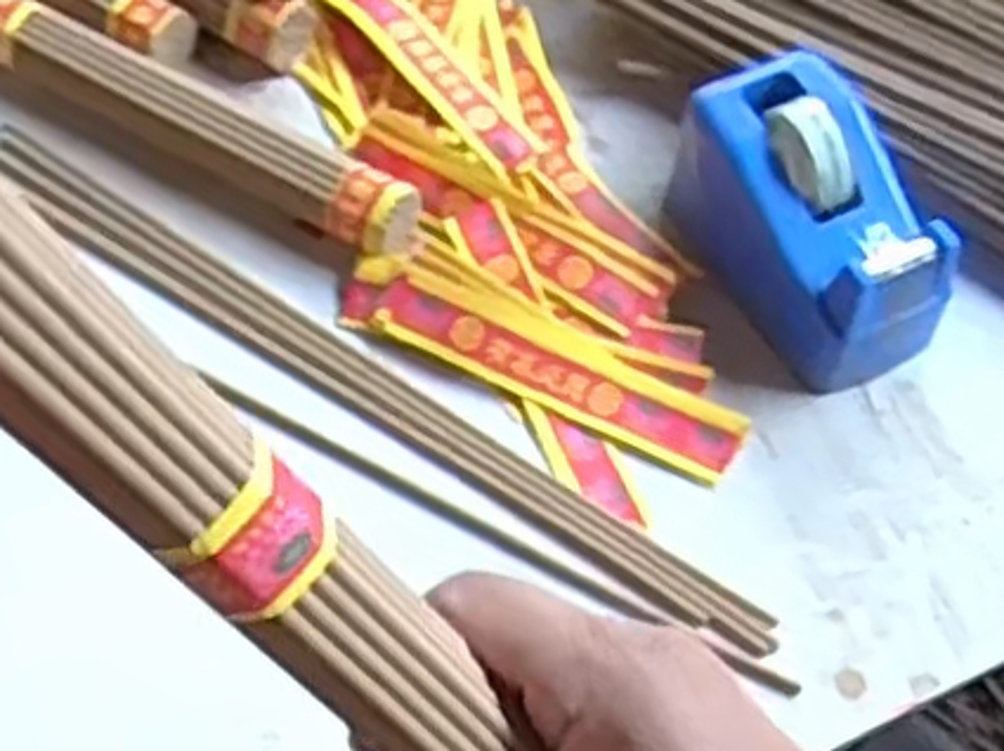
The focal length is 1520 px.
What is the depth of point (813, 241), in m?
0.474
